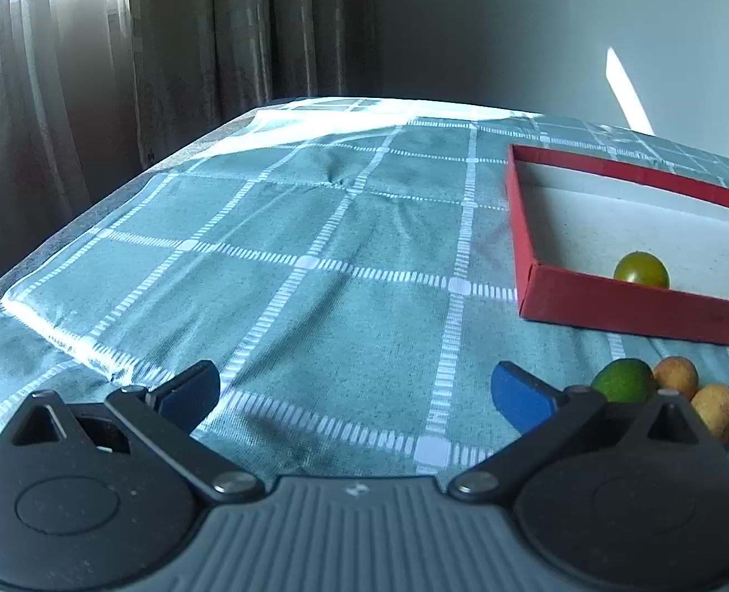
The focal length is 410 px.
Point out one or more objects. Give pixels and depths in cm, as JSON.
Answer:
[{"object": "green fruit", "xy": [622, 380], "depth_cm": 13.6}]

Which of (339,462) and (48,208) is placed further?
(48,208)

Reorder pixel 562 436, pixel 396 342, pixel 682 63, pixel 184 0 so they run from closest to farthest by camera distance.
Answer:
1. pixel 562 436
2. pixel 396 342
3. pixel 184 0
4. pixel 682 63

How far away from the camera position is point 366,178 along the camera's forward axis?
340 mm

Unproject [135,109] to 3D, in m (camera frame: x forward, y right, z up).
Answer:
(0.577, -0.394, 0.314)

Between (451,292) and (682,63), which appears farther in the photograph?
(682,63)

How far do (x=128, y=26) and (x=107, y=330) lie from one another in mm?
624

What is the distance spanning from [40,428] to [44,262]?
0.257 metres

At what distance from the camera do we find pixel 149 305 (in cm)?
21.2

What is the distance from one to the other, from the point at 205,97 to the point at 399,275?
2.400ft

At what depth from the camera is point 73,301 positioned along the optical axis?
0.697 ft

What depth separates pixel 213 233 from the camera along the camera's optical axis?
0.276m

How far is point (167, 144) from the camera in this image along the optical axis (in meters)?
0.756

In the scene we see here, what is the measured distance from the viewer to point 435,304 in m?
0.214

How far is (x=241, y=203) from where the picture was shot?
1.017ft

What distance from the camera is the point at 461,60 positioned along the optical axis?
1.053 meters

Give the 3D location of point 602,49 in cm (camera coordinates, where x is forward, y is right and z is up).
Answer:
(82.8, 65.2, 64.8)

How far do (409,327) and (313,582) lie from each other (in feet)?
0.531
